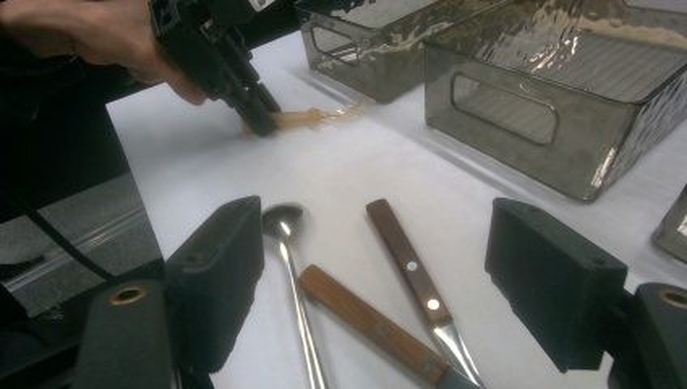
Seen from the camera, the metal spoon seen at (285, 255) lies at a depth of 236 millimeters.
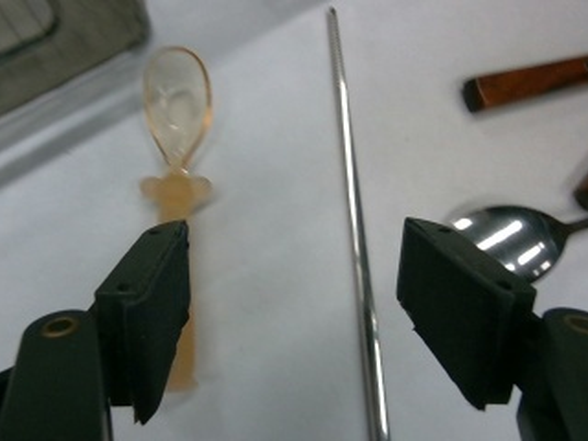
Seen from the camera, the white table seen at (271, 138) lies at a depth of 172 millimeters.
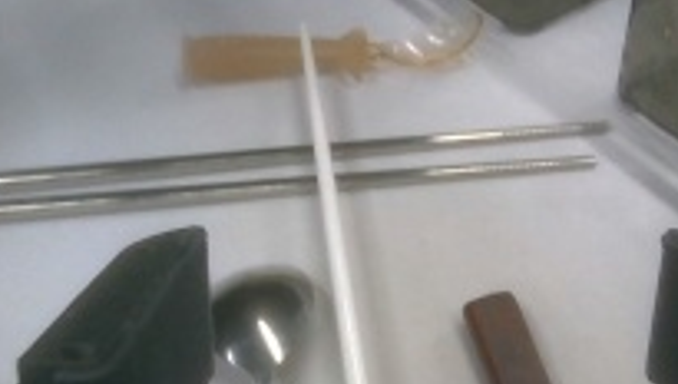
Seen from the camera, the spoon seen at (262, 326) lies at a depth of 215 millimeters.
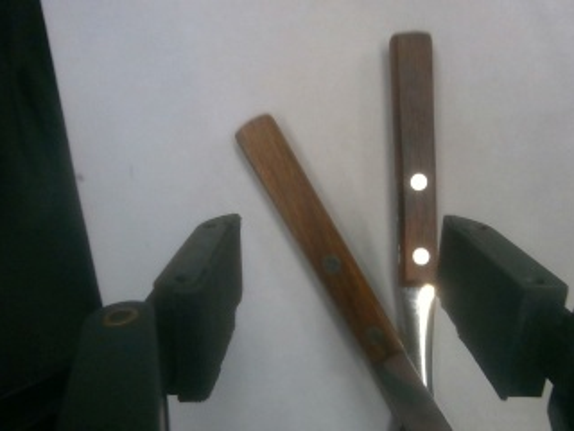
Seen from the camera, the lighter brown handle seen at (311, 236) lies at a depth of 138 millimeters.
